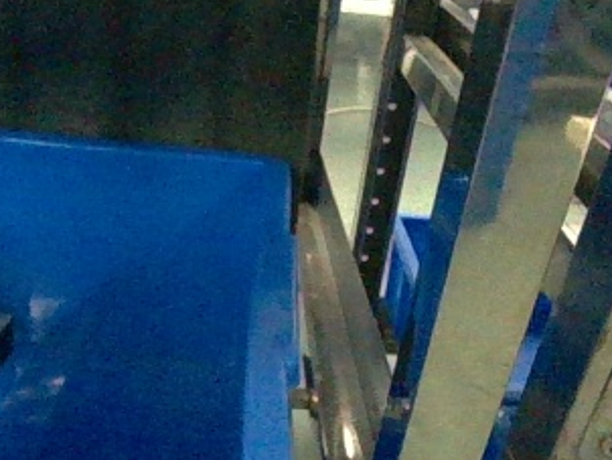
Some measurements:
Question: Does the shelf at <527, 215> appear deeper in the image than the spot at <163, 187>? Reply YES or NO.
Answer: NO

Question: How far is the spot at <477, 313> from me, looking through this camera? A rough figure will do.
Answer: 12 in

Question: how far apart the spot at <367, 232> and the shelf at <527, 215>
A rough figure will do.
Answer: 29 in

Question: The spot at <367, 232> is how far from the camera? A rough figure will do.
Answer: 40 in

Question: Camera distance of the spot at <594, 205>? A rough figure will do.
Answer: 15 in

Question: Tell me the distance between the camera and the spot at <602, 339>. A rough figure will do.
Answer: 14 in

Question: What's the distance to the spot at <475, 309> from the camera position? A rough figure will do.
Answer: 12 in

